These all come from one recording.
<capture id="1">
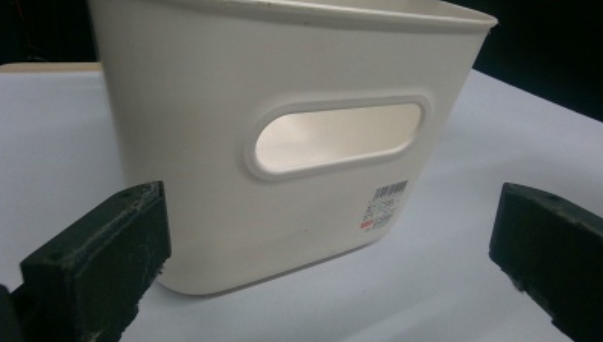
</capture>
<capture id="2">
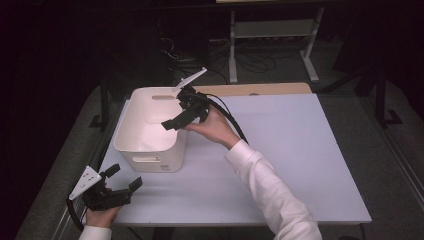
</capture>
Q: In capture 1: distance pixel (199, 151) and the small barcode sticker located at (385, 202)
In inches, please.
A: Approx. 4.9 inches
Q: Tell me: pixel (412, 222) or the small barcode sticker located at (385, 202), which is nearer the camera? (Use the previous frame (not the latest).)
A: The small barcode sticker located at (385, 202)
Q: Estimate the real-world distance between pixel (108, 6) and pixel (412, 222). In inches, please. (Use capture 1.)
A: Approx. 9.4 inches
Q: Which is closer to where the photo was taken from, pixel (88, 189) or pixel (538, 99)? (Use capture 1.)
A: Pixel (88, 189)
